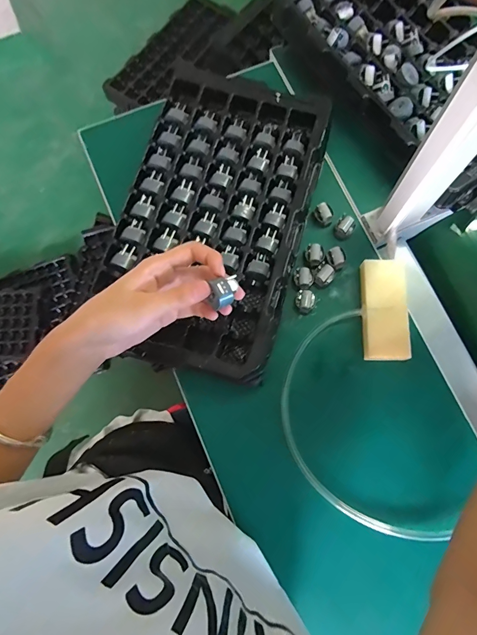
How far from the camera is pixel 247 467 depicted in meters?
0.437

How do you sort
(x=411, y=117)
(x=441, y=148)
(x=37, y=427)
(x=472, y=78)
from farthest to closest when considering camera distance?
1. (x=411, y=117)
2. (x=37, y=427)
3. (x=441, y=148)
4. (x=472, y=78)

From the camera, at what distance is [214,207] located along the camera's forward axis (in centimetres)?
43.7

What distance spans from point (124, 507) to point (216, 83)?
47.3 cm

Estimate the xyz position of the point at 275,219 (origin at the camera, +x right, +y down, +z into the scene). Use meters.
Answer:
(0.045, -0.116, 0.428)

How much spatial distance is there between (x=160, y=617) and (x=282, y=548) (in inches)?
8.17

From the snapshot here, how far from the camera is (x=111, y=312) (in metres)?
0.294

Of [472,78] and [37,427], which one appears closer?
[472,78]

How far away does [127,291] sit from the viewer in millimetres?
303

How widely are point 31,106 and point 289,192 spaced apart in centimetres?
157.5

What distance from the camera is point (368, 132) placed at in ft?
1.494

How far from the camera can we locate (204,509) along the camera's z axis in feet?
1.219

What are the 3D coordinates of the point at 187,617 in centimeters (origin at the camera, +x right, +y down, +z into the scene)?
(-3.0, 18.7, 23.3)

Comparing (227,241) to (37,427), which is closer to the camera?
(37,427)

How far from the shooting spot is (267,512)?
41.5 centimetres

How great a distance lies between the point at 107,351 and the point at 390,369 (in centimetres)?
31.6

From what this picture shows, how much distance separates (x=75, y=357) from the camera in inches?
12.42

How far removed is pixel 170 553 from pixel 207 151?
1.369 ft

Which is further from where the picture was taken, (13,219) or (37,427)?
(13,219)

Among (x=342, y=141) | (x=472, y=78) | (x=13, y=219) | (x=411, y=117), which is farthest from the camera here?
(x=13, y=219)

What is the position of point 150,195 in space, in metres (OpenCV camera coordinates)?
(-0.101, -0.144, 0.445)

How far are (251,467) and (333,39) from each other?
545 mm

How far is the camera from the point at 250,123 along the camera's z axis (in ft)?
1.470
